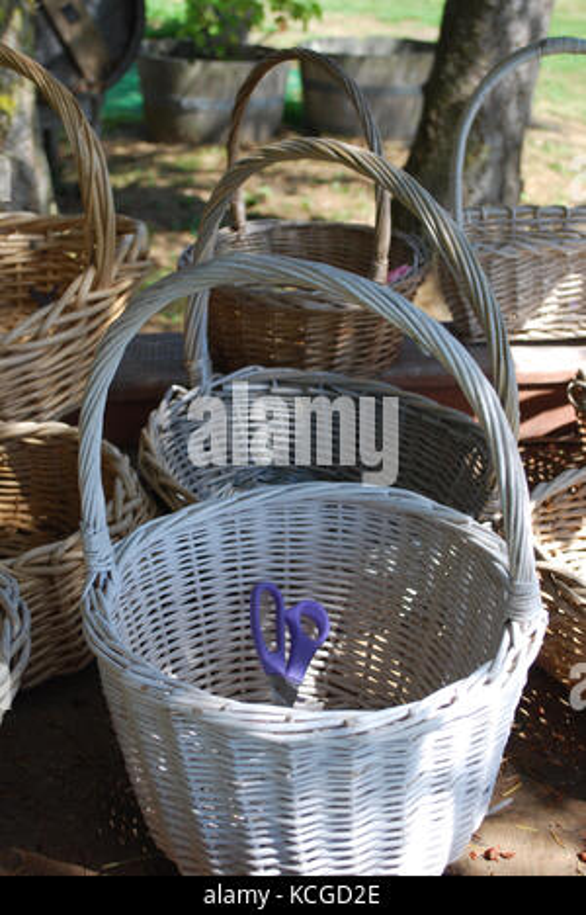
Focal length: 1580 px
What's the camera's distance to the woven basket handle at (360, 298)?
116 centimetres
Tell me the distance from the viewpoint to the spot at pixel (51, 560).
140 centimetres
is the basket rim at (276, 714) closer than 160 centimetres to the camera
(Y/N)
Y
